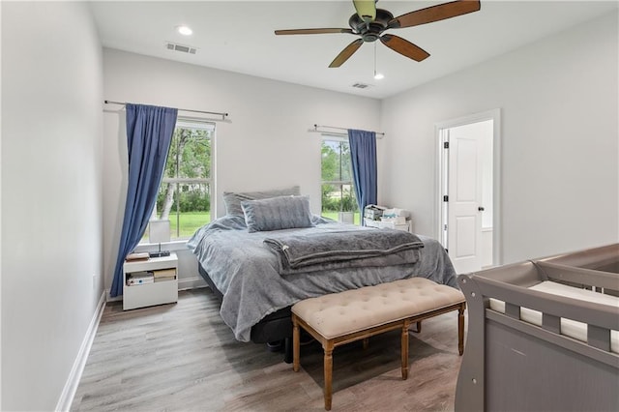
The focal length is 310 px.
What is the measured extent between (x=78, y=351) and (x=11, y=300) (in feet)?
4.16

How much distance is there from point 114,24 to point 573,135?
4431 mm

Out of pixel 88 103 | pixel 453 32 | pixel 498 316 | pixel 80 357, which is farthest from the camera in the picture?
pixel 453 32

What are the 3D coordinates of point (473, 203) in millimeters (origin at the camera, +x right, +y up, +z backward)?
(2420, 36, -4504)

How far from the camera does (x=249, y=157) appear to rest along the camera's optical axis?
4055 millimetres

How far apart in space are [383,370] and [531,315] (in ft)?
4.43

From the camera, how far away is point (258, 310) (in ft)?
6.38

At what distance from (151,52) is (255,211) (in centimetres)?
211

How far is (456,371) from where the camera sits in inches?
78.7

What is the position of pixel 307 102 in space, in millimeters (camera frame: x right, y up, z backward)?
(-36, 1528, -4484)

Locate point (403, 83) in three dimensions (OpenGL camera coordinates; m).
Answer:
(1.36, 1.76, -4.39)

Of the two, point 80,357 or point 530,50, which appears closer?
point 80,357

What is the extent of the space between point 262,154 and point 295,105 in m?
0.89

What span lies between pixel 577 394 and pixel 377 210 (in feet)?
13.2

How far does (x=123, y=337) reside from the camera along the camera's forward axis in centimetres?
250

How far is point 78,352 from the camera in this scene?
79.2 inches

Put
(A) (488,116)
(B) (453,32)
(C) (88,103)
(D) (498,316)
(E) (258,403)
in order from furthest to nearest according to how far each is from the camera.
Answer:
(A) (488,116) → (B) (453,32) → (C) (88,103) → (E) (258,403) → (D) (498,316)

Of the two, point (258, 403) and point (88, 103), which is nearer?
point (258, 403)

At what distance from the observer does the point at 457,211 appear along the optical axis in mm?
4367

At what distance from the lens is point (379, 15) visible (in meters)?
2.11

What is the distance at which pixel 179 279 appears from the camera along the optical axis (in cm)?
368

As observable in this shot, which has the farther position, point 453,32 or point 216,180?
point 216,180

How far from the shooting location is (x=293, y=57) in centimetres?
351
